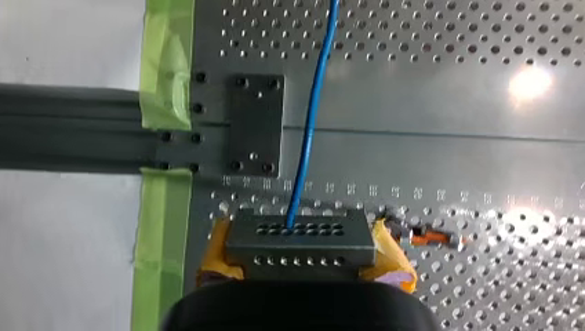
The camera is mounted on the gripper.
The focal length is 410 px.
How much distance separates the camera from pixel 186,272?
=> 40.2 centimeters
I want to know how far pixel 166,142 is from pixel 442,284.
=> 29.1 centimeters
Camera distance of pixel 157,50?
=> 40.9 centimeters
Report the depth value at pixel 166,142.
=> 40.8 centimeters
Pixel 309,42 is how far from pixel 186,272?
=> 25.0 centimeters
